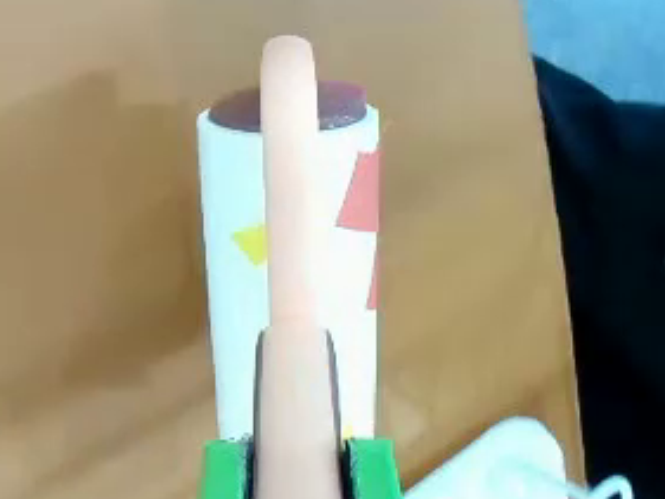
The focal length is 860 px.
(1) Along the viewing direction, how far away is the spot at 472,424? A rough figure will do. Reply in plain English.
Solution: Somewhere near 37 centimetres.
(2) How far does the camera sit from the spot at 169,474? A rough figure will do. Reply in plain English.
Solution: 29 centimetres.
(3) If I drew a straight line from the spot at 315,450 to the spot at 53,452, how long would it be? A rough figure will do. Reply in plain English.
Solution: Close to 15 centimetres.
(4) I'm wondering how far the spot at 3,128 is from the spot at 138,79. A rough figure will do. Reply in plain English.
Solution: Approximately 4 centimetres.
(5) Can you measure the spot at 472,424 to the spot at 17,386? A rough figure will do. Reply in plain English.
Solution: Roughly 20 centimetres.
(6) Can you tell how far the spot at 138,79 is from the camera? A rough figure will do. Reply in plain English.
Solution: Depth: 25 centimetres.
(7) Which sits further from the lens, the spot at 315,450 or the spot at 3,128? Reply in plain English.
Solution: The spot at 3,128 is farther.
